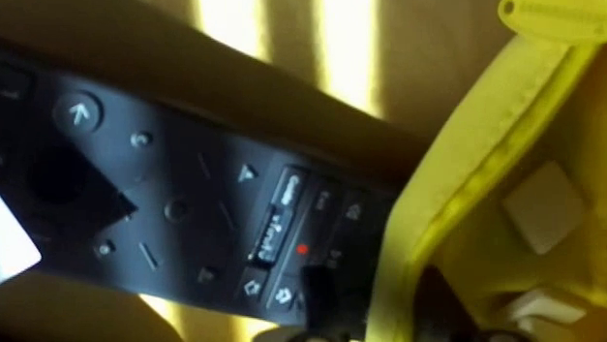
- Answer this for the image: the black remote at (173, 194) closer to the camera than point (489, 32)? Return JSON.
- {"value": true}
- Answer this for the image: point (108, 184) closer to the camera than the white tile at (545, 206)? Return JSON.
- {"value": true}
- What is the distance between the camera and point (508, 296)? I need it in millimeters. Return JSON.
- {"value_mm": 183}
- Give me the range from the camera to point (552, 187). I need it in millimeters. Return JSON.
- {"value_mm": 176}
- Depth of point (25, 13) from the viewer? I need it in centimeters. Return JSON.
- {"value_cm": 15.7}
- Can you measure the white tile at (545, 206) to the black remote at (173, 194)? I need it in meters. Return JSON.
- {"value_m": 0.090}
